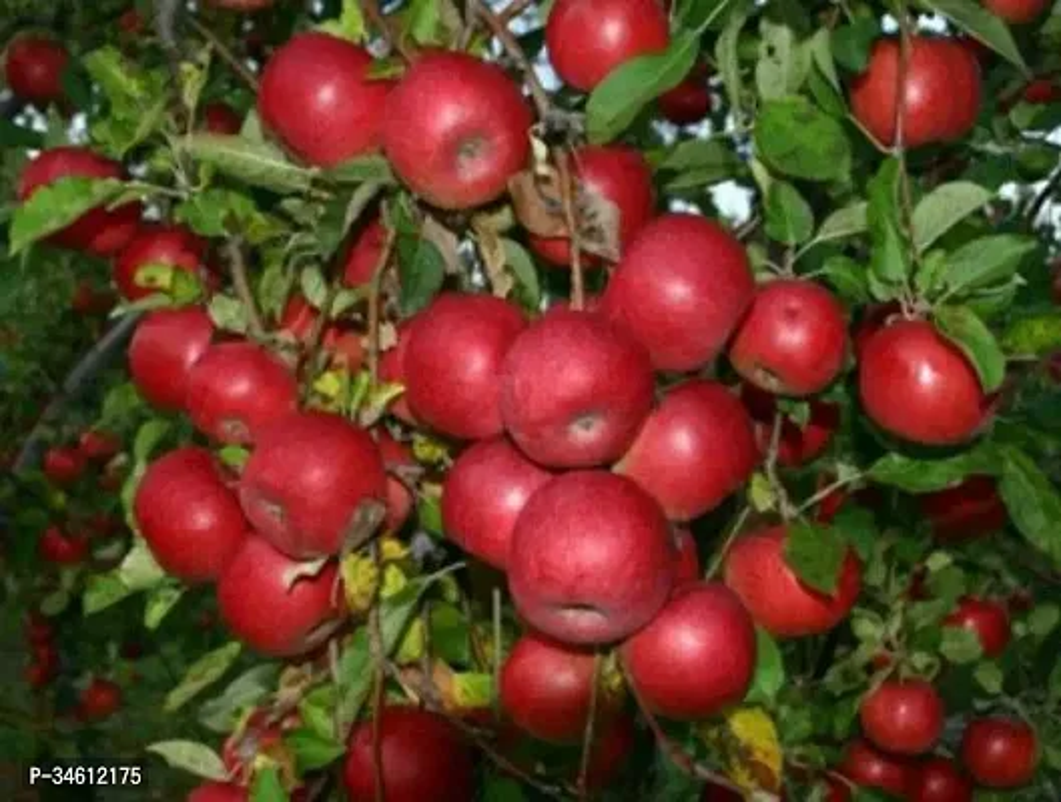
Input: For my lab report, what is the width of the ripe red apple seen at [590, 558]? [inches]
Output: About 2.9 inches.
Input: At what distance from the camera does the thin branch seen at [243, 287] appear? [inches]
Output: About 48.1 inches.
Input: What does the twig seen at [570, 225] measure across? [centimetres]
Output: About 0.4 centimetres.
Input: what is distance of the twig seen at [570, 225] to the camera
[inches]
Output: About 41.0 inches.
